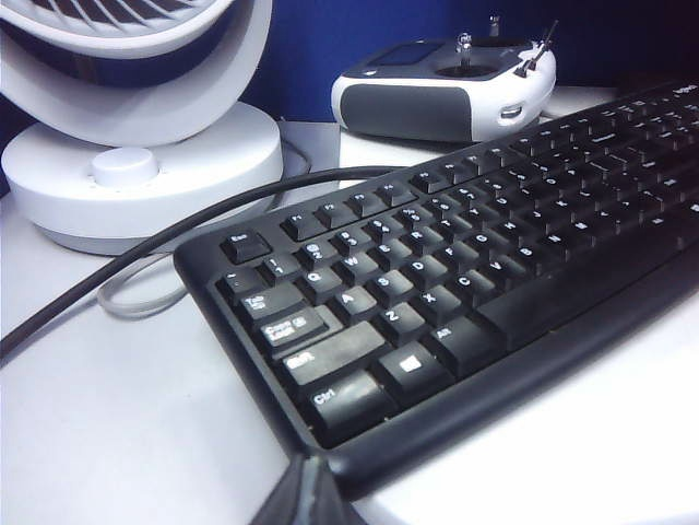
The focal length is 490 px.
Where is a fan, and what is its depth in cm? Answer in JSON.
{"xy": [117, 163], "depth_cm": 32.7}
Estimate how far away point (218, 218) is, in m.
0.33
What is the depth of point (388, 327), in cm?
18.6
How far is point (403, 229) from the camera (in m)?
0.24
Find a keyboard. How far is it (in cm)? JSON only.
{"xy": [394, 308], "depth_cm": 19.3}
